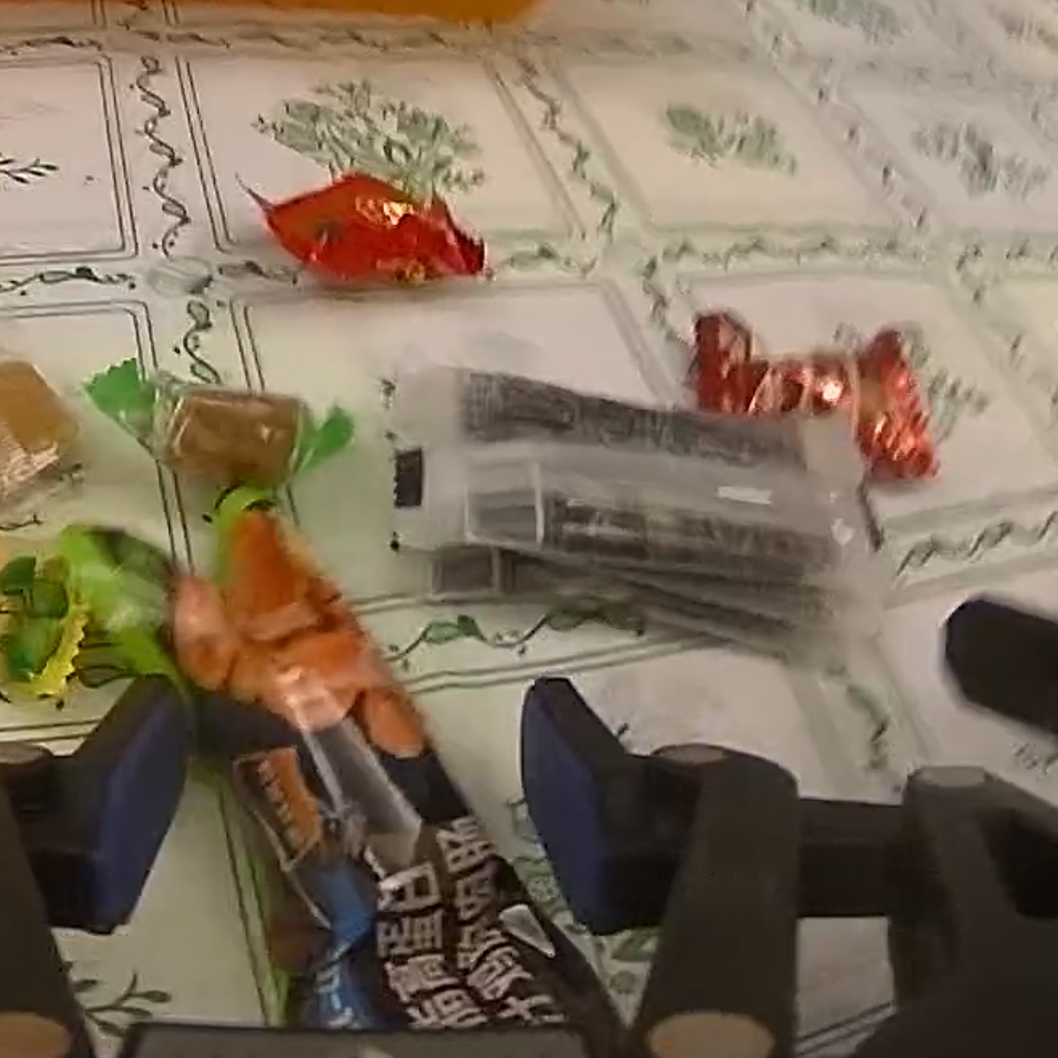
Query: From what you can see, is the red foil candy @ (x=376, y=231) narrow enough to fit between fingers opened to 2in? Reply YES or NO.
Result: YES
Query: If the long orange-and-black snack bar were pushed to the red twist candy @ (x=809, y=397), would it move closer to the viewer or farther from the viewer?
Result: Farther
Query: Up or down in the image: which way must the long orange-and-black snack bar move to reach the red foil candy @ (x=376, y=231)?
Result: Up
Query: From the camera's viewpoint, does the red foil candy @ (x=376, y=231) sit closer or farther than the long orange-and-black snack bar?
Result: Farther
